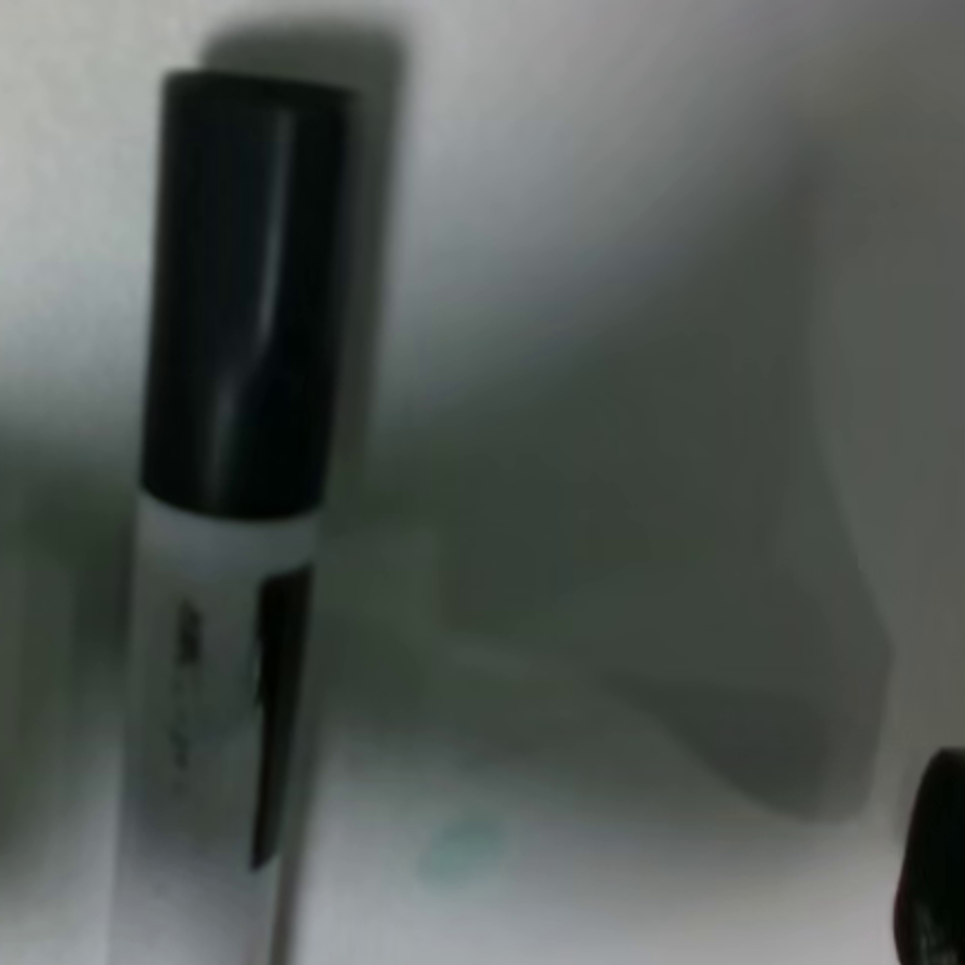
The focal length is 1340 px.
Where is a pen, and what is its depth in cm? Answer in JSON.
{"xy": [252, 145], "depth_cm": 8.8}
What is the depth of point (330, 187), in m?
0.09
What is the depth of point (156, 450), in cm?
9.9
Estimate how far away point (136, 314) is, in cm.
10.6
